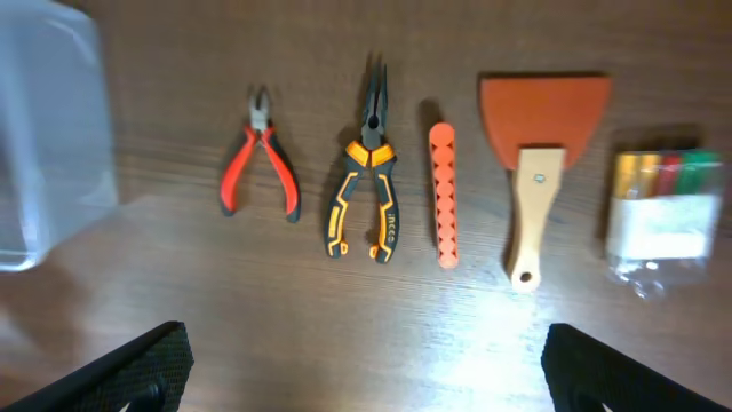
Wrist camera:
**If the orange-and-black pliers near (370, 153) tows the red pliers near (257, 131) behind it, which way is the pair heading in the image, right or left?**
right

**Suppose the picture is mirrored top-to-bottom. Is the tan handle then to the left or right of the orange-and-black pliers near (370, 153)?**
right

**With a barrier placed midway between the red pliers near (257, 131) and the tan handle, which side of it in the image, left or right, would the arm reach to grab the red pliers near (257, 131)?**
left

